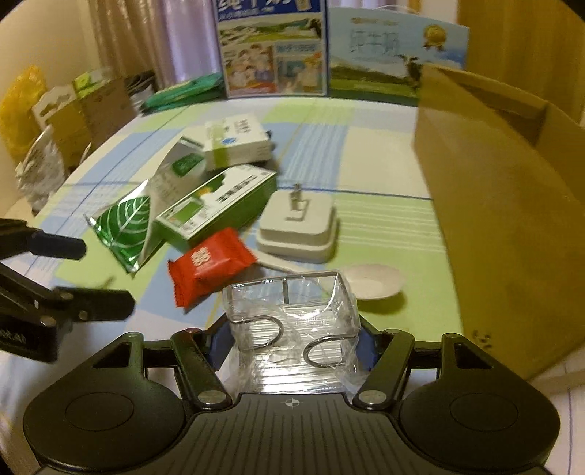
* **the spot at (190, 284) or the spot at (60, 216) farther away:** The spot at (60, 216)
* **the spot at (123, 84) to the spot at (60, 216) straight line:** 1.165 m
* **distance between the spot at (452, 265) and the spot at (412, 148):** 0.210 m
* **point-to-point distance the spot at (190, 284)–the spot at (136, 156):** 0.329 m
